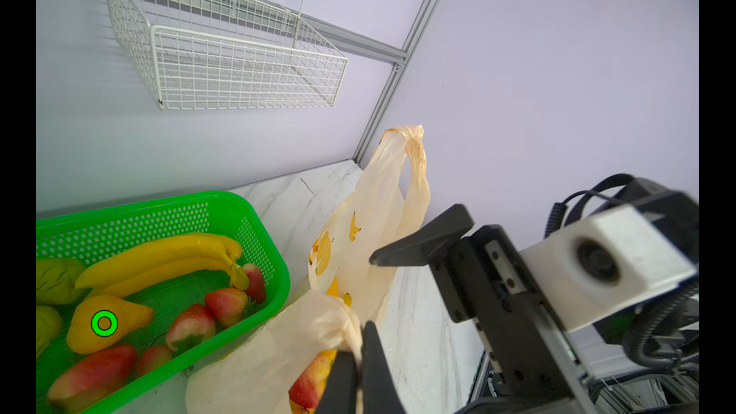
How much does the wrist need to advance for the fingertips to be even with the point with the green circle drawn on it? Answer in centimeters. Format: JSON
{"result_cm": 14.8}
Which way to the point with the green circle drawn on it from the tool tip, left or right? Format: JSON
{"result": "left"}
